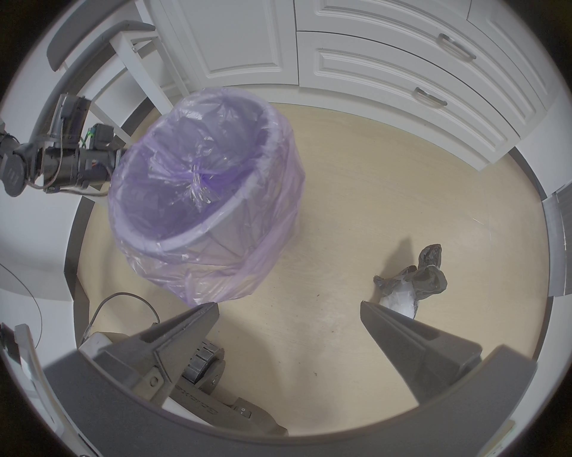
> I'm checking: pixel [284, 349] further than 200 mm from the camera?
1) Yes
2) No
1) Yes
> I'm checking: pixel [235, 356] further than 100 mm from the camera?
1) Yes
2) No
1) Yes
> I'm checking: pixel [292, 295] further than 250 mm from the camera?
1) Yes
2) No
1) Yes
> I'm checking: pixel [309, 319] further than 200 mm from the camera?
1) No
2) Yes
2) Yes
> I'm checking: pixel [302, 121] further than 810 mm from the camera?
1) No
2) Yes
1) No
